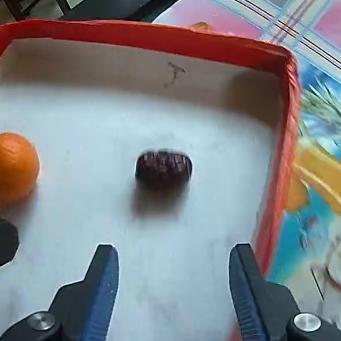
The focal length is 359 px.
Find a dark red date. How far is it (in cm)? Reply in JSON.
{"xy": [163, 168], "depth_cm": 16.1}
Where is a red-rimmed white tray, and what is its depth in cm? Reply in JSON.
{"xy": [283, 155], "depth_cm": 14.2}
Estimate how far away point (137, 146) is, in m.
0.19
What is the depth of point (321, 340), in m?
0.07
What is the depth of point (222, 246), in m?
0.16
